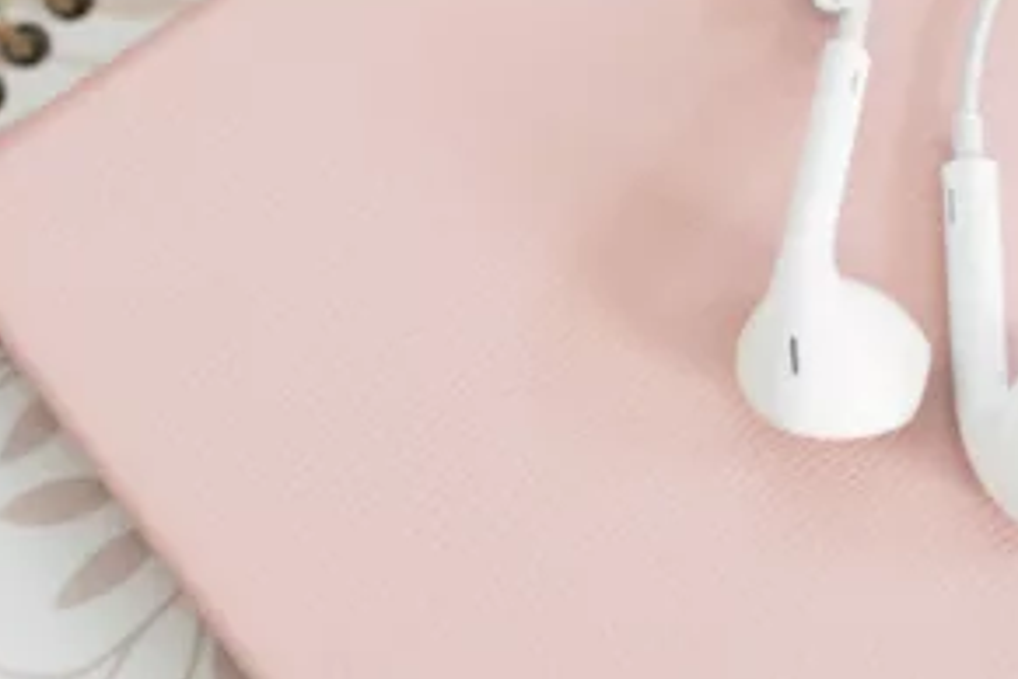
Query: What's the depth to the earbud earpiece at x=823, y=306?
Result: 48.3 cm from the camera.
